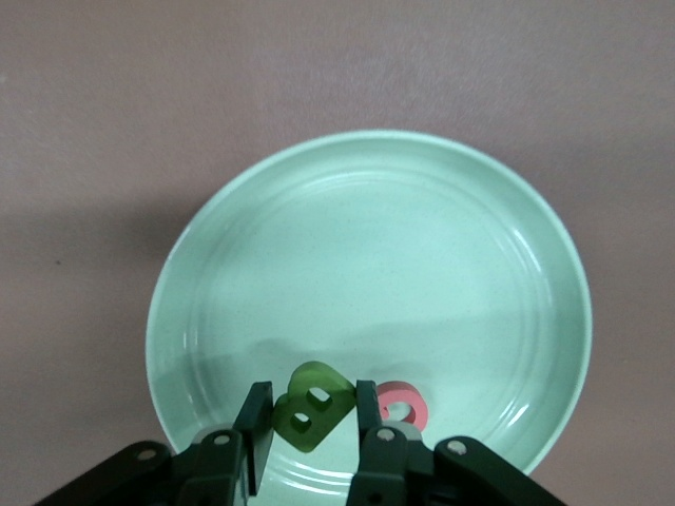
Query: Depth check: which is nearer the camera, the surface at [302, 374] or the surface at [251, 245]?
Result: The surface at [302, 374].
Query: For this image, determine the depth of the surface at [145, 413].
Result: Depth: 8.1 inches.
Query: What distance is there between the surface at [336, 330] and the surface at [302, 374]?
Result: Best guess: 2.2 inches.
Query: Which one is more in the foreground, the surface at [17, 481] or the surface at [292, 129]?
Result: The surface at [292, 129] is in front.
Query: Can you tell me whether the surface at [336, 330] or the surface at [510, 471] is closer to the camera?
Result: It looks like the surface at [510, 471] is nearer.
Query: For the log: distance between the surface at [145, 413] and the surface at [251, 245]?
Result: approx 4.1 inches
